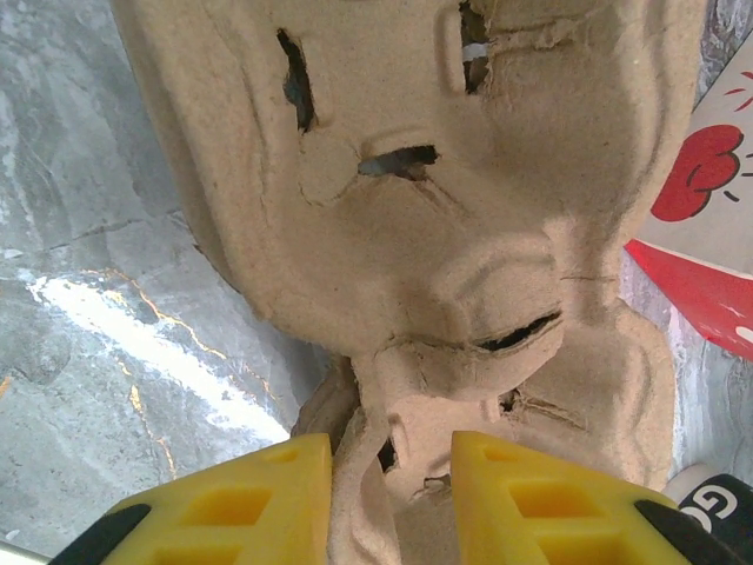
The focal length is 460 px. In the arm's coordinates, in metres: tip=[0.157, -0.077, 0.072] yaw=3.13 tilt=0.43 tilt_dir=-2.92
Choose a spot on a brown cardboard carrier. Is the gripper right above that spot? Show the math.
Brown cardboard carrier: pixel (453, 273)
Spot straight below the gripper: (378, 441)
Gap right in the image ≈ 0.019 m
Gap up in the image ≈ 0.033 m
Image right, in the arm's axes = (cos(yaw), sin(yaw)) = (cos(3.13), sin(3.13)) = (-1.000, 0.012)
Image up, in the arm's axes = (-sin(yaw), cos(yaw)) = (-0.012, -1.000)
Move = gap right × image right + gap up × image up = 0.019 × (-1.000, 0.012) + 0.033 × (-0.012, -1.000) = (-0.019, -0.033) m
New position = tip + move = (0.157, -0.077) + (-0.019, -0.033) = (0.138, -0.110) m
Length of the move = √((-0.019)² + (-0.033)²) = 0.038 m
Lined up (within 0.02 m)? 0.038 ≥ 0.02, so no
